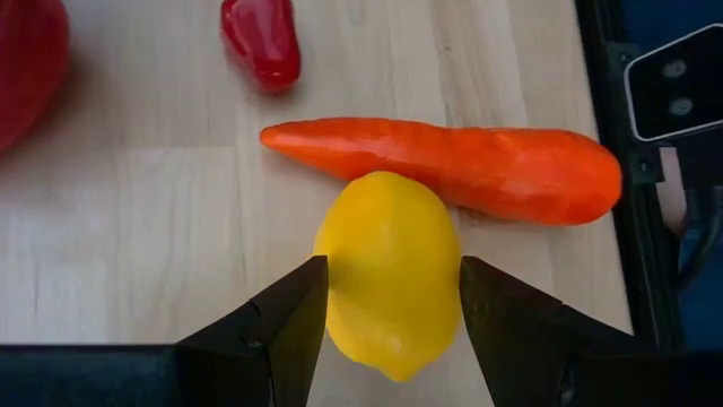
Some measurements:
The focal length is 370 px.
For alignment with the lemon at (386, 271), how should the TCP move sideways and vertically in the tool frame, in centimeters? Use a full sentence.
In the plane at right angles to the fingers, the tool must move to align with the lemon at (386, 271) by 0.4 cm left and 0.0 cm down.
